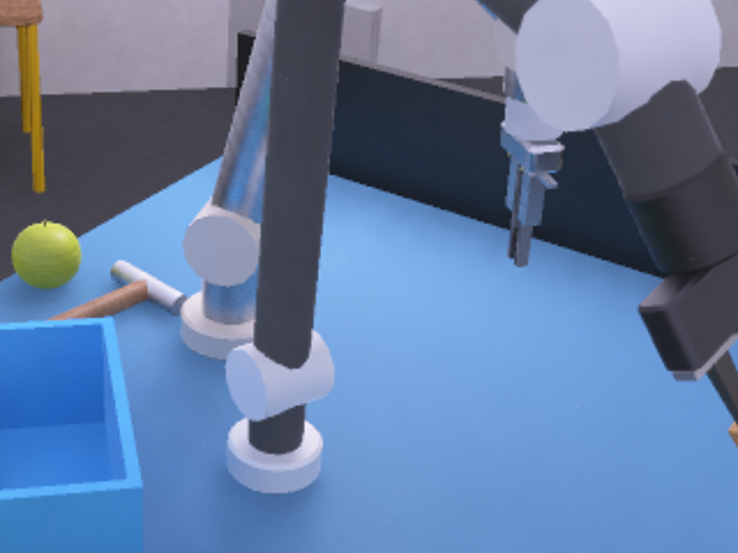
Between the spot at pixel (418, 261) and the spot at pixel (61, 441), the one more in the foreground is the spot at pixel (61, 441).
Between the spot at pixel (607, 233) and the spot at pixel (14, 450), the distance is 0.82 metres.
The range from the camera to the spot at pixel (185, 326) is 1.36 metres.
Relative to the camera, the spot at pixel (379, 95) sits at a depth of 1.71 metres.
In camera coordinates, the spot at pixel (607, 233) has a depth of 1.63 metres.
